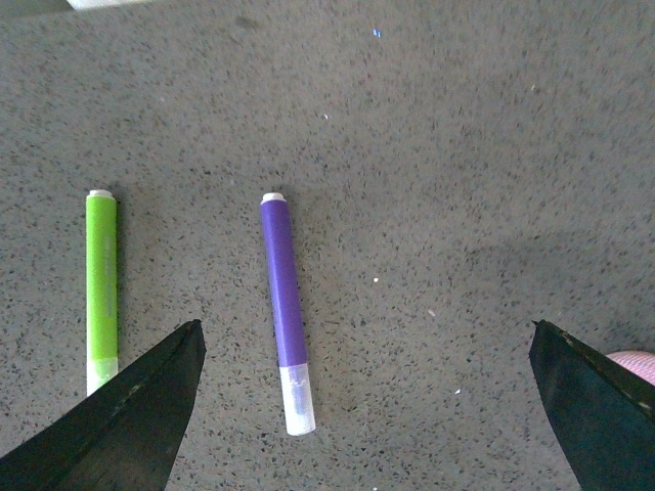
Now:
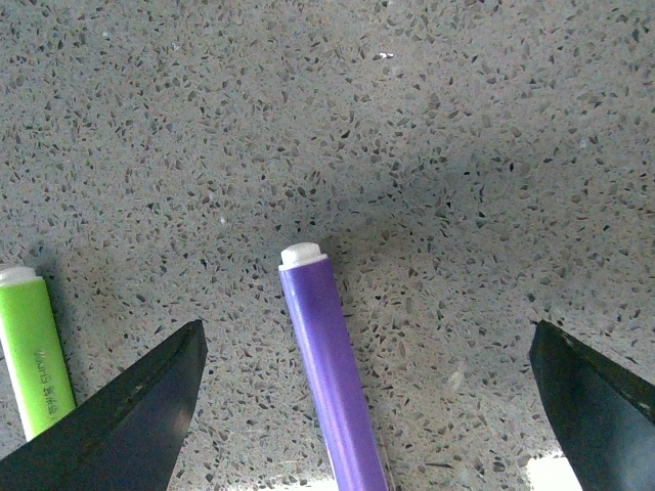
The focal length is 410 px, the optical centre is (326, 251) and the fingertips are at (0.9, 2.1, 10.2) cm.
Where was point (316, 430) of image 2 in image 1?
[266, 300]
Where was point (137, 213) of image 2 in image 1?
[183, 172]
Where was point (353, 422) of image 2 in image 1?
[286, 300]
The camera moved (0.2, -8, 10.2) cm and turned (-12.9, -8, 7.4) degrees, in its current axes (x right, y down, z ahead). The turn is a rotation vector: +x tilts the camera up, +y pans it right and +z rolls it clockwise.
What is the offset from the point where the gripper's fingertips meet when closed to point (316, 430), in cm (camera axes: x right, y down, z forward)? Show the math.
Same point in image 1: (266, 300)
Lens distortion: small
Without the rotation = (266, 300) rotated by (12.9, 8, -7.4) degrees = (325, 211)
Parallax in y = 211 - 430 = -219 px
Pixels from centre = 211 - 251 = -40 px
Depth = (focal length · move down - pixels from centre · move ahead) / parallax = (410 · (-8) - (-40) · 10.2) / (-219) = (-3280 - (-408)) / (-219) = -2872 / (-219) = 13.1 cm
Right of the camera = (x - centre x) · depth / focal length = (316 - 326) · 13.1 / 410 = -0.3 cm
Down from the camera = (y - centre y) · depth / focal length = (430 - 251) · 13.1 / 410 = 5.7 cm
Offset = (right, down, depth) - fingertips = (-0.3, 5.7, 13.1) - (0.9, 2.1, 10.2) = (-1.2, 3.6, 2.9) cm
Would closing now pinch that exact spot? no
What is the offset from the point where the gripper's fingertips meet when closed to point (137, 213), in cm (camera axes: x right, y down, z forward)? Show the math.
Same point in image 1: (183, 172)
Lens distortion: small
Without the rotation = (183, 172) rotated by (12.9, 8, -7.4) degrees = (222, 92)
Parallax in y = 92 - 213 = -121 px
Pixels from centre = 92 - 251 = -159 px
Depth = (focal length · move down - pixels from centre · move ahead) / parallax = (410 · (-8) - (-159) · 10.2) / (-121) = (-3280 - (-1621.8)) / (-121) = -1658.2 / (-121) = 13.7 cm
Right of the camera = (x - centre x) · depth / focal length = (137 - 326) · 13.7 / 410 = -6.3 cm
Down from the camera = (y - centre y) · depth / focal length = (213 - 251) · 13.7 / 410 = -1.3 cm
Offset = (right, down, depth) - fingertips = (-6.3, -1.3, 13.7) - (0.9, 2.1, 10.2) = (-7.2, -3.4, 3.5) cm
Would closing now pinch that exact spot? no
